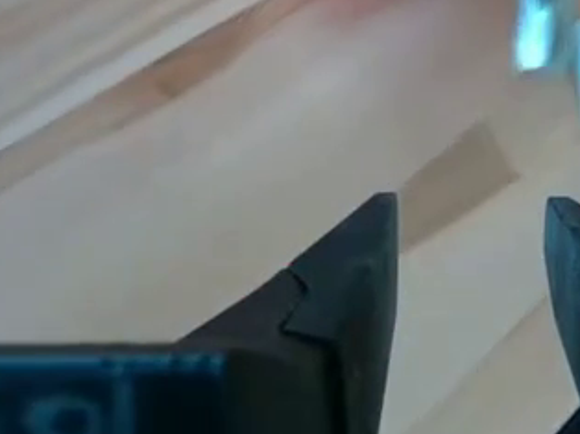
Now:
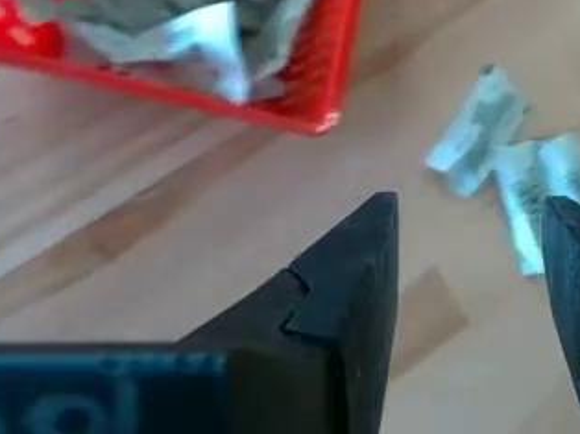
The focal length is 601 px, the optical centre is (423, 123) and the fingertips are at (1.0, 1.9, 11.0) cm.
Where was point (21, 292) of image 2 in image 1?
[79, 130]
